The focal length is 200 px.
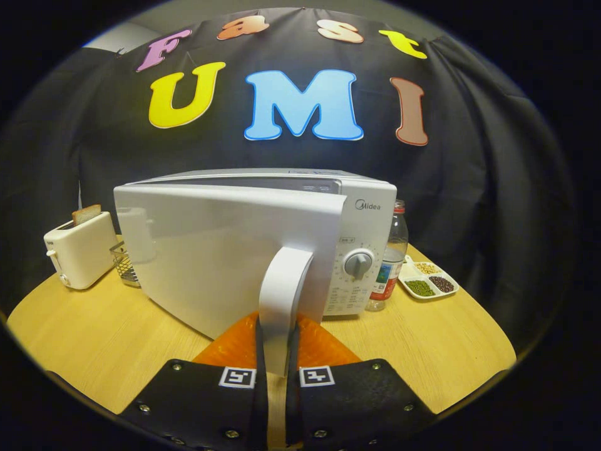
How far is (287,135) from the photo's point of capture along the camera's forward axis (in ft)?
1.796

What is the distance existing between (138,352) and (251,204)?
0.315m

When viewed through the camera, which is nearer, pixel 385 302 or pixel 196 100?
pixel 385 302

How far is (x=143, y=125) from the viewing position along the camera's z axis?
50.2 centimetres

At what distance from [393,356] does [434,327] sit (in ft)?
0.356

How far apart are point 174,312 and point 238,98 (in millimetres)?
674

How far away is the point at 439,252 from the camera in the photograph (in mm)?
598

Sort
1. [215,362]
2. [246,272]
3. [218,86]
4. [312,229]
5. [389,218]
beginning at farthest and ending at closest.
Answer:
[218,86]
[389,218]
[246,272]
[312,229]
[215,362]

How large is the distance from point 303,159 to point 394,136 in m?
0.298

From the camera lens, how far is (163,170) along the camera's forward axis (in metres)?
0.570

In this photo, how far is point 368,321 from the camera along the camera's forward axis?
0.956ft

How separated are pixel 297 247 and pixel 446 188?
26.26 inches

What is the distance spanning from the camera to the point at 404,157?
54.5 centimetres

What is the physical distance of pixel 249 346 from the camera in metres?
0.087

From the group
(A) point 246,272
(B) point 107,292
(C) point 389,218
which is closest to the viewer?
(A) point 246,272

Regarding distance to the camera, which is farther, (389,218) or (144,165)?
(144,165)

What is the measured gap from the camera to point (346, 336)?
0.854 feet

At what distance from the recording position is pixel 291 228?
114mm

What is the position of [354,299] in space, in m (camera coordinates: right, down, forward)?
(0.083, 0.124, 0.280)

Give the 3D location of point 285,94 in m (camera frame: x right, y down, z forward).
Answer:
(-0.030, -0.455, 0.498)

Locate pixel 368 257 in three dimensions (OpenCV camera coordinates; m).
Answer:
(0.086, 0.044, 0.246)

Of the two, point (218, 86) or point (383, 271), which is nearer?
point (383, 271)

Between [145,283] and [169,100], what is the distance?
710 mm
